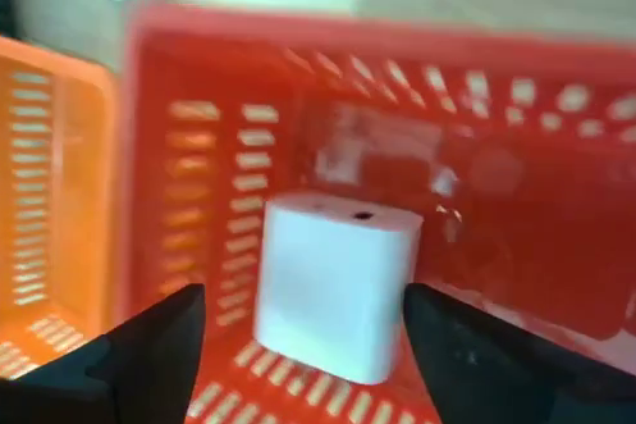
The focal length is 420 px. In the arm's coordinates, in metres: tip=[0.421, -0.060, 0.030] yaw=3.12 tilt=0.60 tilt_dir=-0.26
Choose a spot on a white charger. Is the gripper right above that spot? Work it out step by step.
White charger: at (338, 285)
Spot straight below the gripper: (308, 303)
Offset right in the picture ~ 0.009 m
Offset up in the picture ~ 0.007 m
Picture right, in the arm's axes = (cos(yaw), sin(yaw)) = (cos(3.12), sin(3.12)) = (-1.000, 0.022)
Picture up, in the arm's axes = (-sin(yaw), cos(yaw)) = (-0.022, -1.000)
Move = offset right * picture right + offset up * picture up = 0.009 * (-1.000, 0.022) + 0.007 * (-0.022, -1.000) = (-0.009, -0.007) m
Target = tip + move = (0.421, -0.060) + (-0.009, -0.007) = (0.412, -0.067) m
Length of the move = sqrt((-0.009)**2 + (-0.007)**2) = 0.011 m
Lined up (within 0.02 m)? 0.011 < 0.02, so yes
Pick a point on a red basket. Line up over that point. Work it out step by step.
Red basket: at (524, 164)
Spot straight below the gripper: (308, 303)
Offset right in the picture ~ 0.043 m
Offset up in the picture ~ 0.036 m
Picture right, in the arm's axes = (cos(yaw), sin(yaw)) = (cos(3.12), sin(3.12)) = (-1.000, 0.022)
Picture up, in the arm's axes = (-sin(yaw), cos(yaw)) = (-0.022, -1.000)
Move = offset right * picture right + offset up * picture up = 0.043 * (-1.000, 0.022) + 0.036 * (-0.022, -1.000) = (-0.044, -0.035) m
Target = tip + move = (0.421, -0.060) + (-0.044, -0.035) = (0.377, -0.095) m
Length of the move = sqrt((-0.044)**2 + (-0.035)**2) = 0.056 m
Lined up before the move (within 0.02 m)? 0.056 >= 0.02, so no
